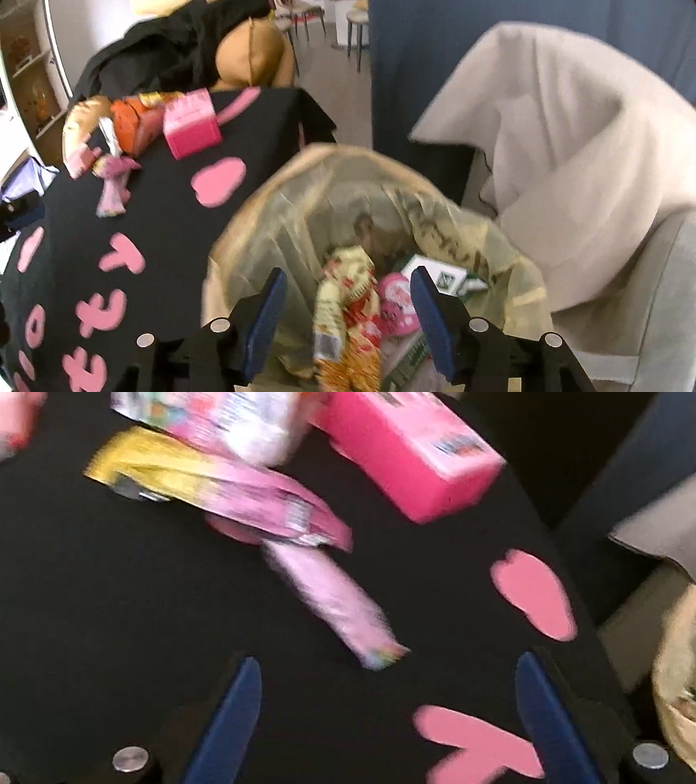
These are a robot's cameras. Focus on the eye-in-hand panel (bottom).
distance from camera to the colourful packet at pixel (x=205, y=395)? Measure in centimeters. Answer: approx. 24.4 cm
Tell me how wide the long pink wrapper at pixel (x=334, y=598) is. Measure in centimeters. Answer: approx. 2.4 cm
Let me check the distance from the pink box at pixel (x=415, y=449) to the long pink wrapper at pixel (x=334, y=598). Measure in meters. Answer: approx. 0.119 m
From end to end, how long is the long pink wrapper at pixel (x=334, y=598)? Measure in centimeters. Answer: approx. 7.6 cm
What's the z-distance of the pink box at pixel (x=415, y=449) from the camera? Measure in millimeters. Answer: approx. 301 mm
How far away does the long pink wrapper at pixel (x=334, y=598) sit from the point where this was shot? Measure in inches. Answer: approx. 8.9 in
